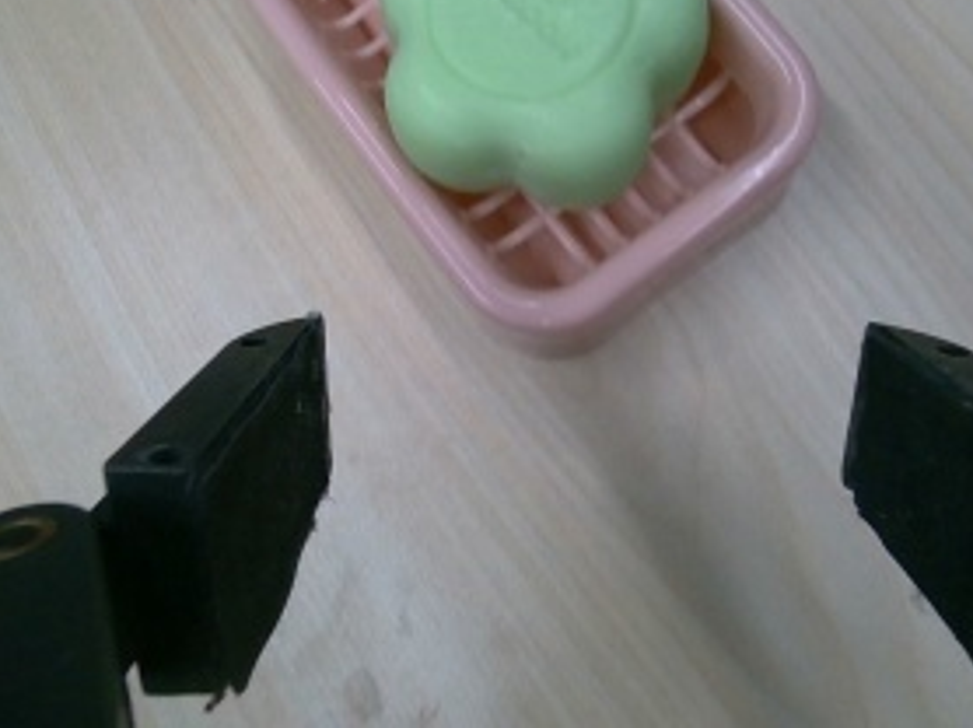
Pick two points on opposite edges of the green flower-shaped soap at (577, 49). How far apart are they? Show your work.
Physical size ≈ 5.9 cm
Endpoints: (393, 49), (705, 49)
Size in the image = 705 - 393 = 312 px
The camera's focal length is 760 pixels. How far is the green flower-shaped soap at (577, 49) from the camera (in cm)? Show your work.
Depth = focal length · physical size / size in the image = 760 · 5.9 / 312 = 14.4 cm
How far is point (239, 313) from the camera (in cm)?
18.9
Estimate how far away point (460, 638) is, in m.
0.17
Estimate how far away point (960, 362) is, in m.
0.08
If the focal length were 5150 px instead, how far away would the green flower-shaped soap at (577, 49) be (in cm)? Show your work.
Depth = focal length · physical size / size in the image = 5150 · 5.9 / 312 = 97.4 cm
